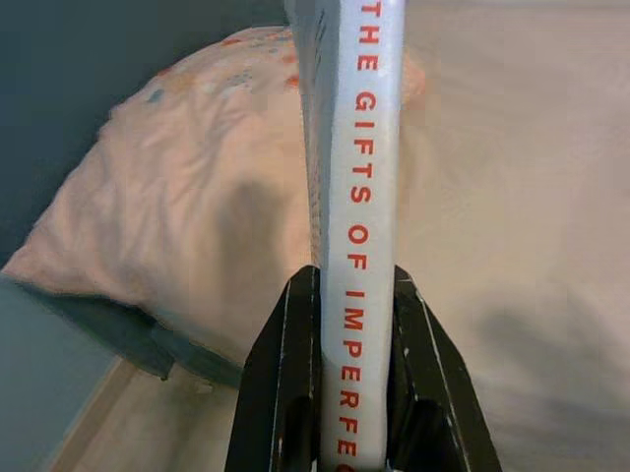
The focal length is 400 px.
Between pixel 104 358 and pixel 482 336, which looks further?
pixel 104 358

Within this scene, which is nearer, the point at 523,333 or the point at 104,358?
the point at 523,333

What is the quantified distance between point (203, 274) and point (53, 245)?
200mm

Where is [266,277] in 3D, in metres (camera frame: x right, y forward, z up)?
(-0.050, 0.406, -0.044)

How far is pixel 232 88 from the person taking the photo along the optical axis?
514mm

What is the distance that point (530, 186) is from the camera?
20.40 inches

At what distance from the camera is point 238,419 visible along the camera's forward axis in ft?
0.198

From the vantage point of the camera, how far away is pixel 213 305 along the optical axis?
403 mm

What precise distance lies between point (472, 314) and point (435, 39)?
0.641m

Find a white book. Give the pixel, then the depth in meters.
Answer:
(360, 178), 0.067 meters

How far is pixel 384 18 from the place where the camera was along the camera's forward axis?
0.066 m

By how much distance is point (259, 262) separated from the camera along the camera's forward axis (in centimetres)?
40.7

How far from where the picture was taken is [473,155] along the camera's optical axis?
57.6 centimetres

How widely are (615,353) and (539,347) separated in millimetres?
65

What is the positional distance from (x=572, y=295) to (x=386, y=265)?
1.418ft

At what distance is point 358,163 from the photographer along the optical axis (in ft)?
0.219

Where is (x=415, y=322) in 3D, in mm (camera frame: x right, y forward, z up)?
(19, 75, -16)
